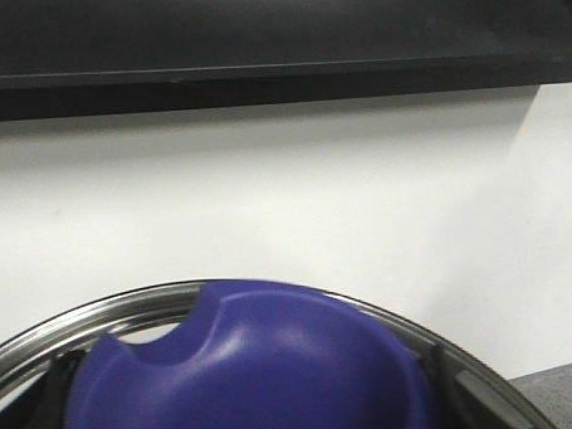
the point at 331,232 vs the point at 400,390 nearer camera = the point at 400,390
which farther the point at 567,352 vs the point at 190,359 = the point at 567,352
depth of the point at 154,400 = 0.112 meters
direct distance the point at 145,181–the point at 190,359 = 0.292 meters
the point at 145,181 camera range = 0.397 meters
